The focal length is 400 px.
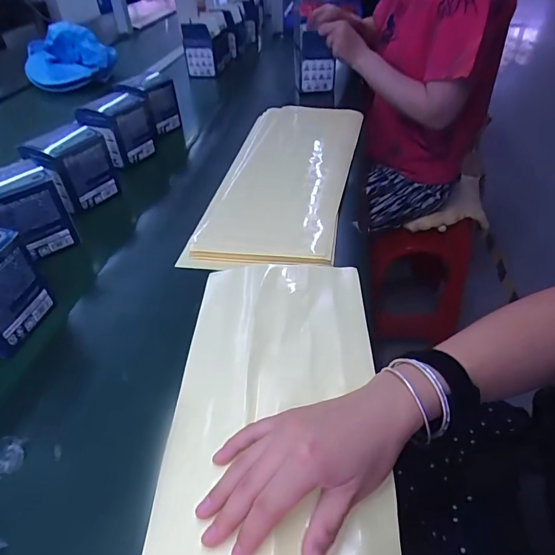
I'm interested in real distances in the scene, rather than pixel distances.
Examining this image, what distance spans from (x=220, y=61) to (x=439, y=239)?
729mm

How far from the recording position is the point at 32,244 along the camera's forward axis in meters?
0.478

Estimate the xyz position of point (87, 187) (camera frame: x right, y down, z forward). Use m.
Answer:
(-0.266, -0.126, 0.561)

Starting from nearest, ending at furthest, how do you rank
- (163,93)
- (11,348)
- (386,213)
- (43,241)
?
(11,348)
(43,241)
(163,93)
(386,213)

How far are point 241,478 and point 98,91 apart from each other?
110.2 centimetres

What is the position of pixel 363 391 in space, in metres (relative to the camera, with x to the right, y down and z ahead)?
(0.064, 0.085, 0.298)

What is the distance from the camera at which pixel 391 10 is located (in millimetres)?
953

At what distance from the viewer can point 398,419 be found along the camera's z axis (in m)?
0.269

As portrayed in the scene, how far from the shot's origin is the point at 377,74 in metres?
0.858

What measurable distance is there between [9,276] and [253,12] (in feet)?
4.160

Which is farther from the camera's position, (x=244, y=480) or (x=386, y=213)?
(x=386, y=213)

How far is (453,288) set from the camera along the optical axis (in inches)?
60.75

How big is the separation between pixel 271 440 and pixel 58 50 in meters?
1.194

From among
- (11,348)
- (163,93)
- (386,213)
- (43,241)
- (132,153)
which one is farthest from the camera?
(386,213)

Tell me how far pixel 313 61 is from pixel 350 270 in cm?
66.2

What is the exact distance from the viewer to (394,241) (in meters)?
1.006

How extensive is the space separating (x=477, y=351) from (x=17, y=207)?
488mm

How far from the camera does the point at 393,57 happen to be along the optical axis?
0.840 m

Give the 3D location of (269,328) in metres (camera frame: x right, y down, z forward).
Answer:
(-0.007, 0.050, 0.395)

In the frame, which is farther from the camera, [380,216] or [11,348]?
[380,216]

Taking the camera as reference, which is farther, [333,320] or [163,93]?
[163,93]

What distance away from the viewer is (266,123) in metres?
0.802

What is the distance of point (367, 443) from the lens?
0.824ft
